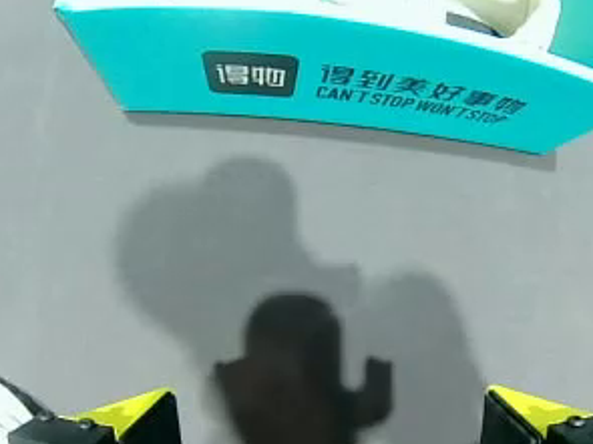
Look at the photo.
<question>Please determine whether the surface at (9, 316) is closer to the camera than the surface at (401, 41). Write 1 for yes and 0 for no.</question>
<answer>0</answer>
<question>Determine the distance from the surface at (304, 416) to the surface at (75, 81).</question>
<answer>328 mm</answer>
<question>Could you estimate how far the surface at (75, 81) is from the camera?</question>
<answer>316 mm</answer>
